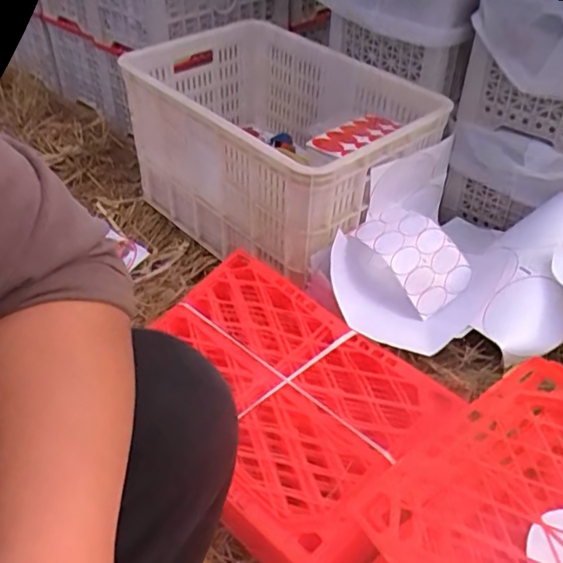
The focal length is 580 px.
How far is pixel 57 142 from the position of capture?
4.881ft

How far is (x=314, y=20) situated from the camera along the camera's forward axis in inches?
49.62

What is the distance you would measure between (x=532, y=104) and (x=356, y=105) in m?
0.277

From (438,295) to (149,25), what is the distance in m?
0.735

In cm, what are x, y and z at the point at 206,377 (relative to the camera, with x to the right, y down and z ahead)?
(-5.6, 7.2, 43.5)

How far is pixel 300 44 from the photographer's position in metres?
1.027

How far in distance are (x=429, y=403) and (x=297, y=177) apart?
337mm

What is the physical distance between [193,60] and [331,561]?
94.3 cm

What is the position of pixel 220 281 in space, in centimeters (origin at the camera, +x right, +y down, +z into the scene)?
(-9.0, -0.1, 85.0)

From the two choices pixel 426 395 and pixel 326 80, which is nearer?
pixel 426 395

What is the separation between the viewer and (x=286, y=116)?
1133 millimetres

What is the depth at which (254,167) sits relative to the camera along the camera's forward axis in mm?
838

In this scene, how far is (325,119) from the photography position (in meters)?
1.059

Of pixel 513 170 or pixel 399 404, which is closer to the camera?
pixel 399 404

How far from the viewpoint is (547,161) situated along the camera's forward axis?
3.168 feet

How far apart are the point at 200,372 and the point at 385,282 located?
520 millimetres

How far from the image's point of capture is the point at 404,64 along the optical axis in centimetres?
94.7

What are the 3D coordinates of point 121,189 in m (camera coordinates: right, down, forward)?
(-0.396, -0.228, 1.440)

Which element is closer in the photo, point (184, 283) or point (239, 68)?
point (184, 283)

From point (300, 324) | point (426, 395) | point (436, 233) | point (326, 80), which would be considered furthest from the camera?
point (326, 80)

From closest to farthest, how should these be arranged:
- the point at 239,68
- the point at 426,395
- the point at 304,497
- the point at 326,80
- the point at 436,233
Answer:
1. the point at 304,497
2. the point at 426,395
3. the point at 436,233
4. the point at 326,80
5. the point at 239,68

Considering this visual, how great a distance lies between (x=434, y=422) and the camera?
2.170 ft

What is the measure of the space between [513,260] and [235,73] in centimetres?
63.1
